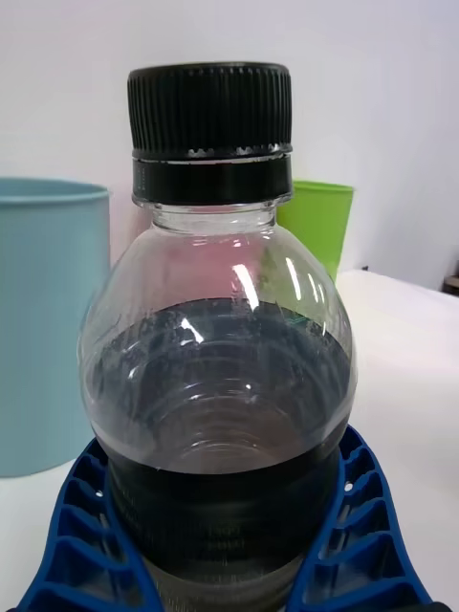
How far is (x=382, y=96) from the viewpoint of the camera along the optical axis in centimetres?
80.1

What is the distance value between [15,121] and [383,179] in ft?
2.656

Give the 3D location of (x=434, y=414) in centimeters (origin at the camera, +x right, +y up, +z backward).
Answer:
(23.1, -11.9, -41.7)

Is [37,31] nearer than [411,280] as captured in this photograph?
Yes

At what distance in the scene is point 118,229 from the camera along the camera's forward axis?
0.534 m

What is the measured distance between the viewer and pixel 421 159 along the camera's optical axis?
1001mm

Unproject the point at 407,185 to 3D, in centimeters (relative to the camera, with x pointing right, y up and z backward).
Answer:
(48.4, 32.9, -100.6)

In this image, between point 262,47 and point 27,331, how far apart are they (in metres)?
0.560

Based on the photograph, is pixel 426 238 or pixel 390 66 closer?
pixel 390 66

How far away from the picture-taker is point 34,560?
245 mm

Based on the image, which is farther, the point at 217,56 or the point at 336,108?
the point at 336,108

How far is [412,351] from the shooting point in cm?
56.7

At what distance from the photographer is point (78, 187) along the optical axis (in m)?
0.357

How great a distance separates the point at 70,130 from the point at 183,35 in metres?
0.203

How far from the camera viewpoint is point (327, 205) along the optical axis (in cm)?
55.5

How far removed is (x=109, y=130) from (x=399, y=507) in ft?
1.687

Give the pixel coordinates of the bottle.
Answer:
(220, 373)

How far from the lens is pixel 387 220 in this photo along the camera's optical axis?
1.006 meters
